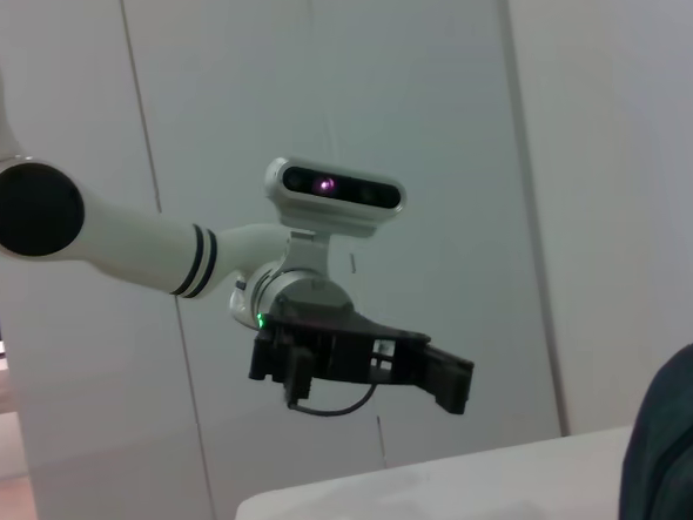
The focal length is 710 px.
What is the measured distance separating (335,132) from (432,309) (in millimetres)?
410

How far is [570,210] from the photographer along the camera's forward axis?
1188 millimetres

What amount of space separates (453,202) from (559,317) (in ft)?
0.994

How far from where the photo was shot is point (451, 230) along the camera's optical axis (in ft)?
4.678

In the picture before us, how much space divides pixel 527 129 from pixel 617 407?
52.7cm

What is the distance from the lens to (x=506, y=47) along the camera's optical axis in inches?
54.43

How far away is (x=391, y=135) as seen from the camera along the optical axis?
1423 mm

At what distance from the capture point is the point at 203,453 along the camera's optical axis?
1511 mm

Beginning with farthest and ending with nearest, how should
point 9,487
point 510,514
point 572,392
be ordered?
point 9,487 > point 572,392 > point 510,514

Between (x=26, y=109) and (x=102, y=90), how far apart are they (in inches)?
6.29

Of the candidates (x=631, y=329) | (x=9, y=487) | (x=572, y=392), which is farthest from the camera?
(x=9, y=487)

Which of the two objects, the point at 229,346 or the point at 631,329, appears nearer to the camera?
the point at 631,329

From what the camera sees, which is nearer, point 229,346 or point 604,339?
point 604,339

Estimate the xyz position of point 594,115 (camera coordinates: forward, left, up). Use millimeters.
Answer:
(1016, -355, 207)

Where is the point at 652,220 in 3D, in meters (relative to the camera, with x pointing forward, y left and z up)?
(0.894, -0.385, 0.050)

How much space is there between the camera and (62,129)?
1471mm

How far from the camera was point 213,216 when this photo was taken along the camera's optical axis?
1.468 m

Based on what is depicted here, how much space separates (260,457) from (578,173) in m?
0.863

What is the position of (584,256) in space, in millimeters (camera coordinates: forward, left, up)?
(1164, -390, 6)

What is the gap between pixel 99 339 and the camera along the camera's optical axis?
1.509 m

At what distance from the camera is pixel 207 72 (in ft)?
4.737

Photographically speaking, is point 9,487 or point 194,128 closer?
point 194,128

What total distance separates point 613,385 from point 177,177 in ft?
3.011
